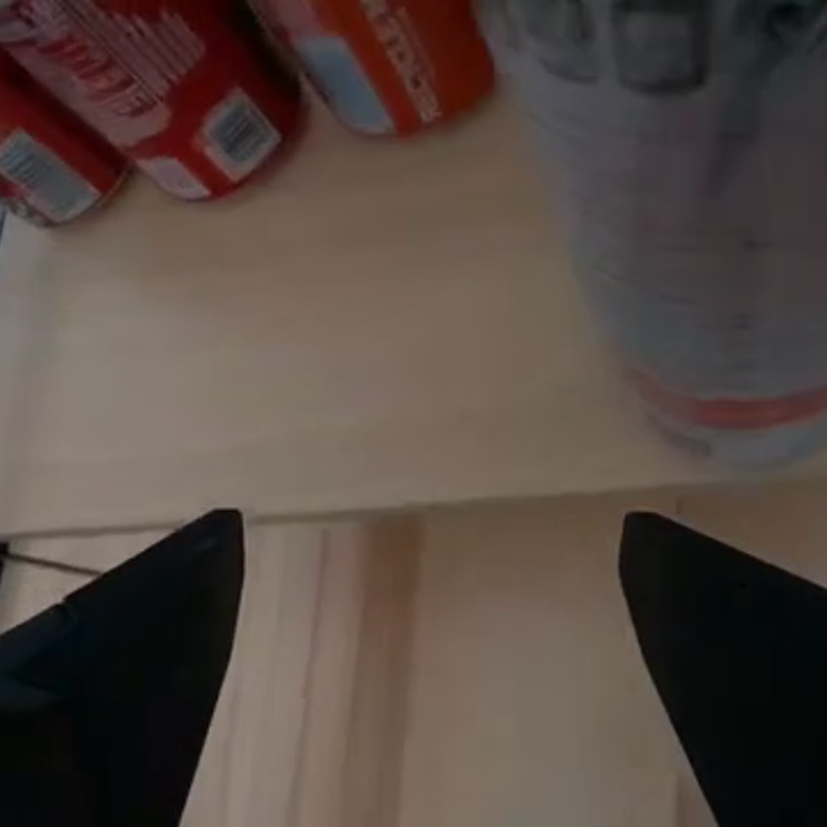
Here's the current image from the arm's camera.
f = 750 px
Prompt: What vertical offset, in the gripper frame, lies between the can located at column 393, row 58 and the gripper's approach axis in millimeters? Just the number. Positive means up.
Response: 79

Prompt: Determine if the canned beverage located at column 159, row 67 is positioned left of the end effector.
Response: Yes

Prompt: Does pointing the jaws straight at the canned beverage located at column 159, row 67 require an upward or a downward shift in the gripper camera image?
Response: up

